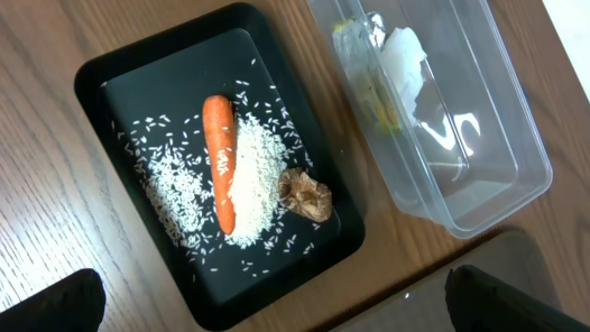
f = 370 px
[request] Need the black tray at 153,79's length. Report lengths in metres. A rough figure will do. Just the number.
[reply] 0.28
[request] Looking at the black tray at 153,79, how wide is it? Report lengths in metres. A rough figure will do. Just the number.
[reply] 0.20
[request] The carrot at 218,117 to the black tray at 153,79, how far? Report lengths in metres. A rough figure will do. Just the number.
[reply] 0.08
